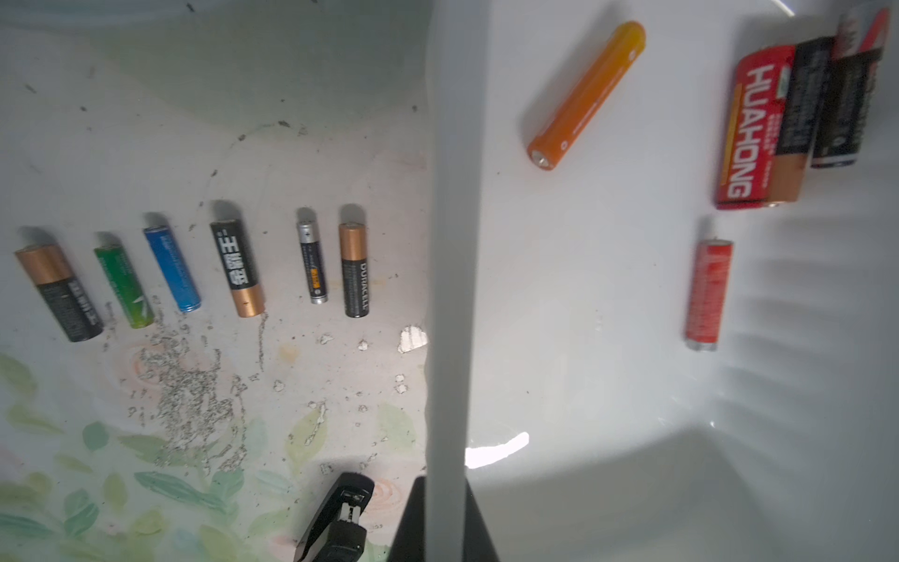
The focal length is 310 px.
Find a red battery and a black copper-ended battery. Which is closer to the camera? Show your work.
Red battery: at (716, 250), depth: about 14.7 cm
Black copper-ended battery: at (354, 252), depth: about 16.9 cm
Depths: 14.7 < 16.9
Closer to the camera: red battery
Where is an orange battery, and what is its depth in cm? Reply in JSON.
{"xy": [625, 45], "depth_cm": 11.3}
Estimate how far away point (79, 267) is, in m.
0.17
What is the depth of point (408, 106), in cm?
15.3
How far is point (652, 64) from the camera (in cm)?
12.1
